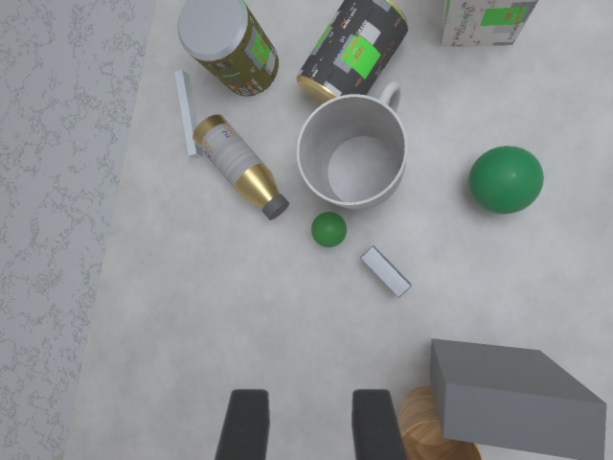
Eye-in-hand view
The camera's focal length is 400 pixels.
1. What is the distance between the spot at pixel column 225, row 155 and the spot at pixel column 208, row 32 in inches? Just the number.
4.9
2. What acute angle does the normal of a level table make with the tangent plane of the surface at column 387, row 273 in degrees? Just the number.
90
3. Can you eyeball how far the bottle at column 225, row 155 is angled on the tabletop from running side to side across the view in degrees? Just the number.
49
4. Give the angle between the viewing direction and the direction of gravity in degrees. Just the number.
13
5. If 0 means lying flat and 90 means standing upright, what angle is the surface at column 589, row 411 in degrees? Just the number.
0
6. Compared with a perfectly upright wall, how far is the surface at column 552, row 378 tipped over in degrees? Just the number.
0
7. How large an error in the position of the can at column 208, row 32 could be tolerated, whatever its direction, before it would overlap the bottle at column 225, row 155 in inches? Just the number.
1.3
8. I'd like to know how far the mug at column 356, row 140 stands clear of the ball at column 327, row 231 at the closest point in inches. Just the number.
0.4
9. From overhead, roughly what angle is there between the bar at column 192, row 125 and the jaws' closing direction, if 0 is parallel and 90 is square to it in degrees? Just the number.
79
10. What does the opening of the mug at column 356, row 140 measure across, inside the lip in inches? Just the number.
3.6
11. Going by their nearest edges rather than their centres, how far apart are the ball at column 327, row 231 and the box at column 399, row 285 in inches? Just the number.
1.0
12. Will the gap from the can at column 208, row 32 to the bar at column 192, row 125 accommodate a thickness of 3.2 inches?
no
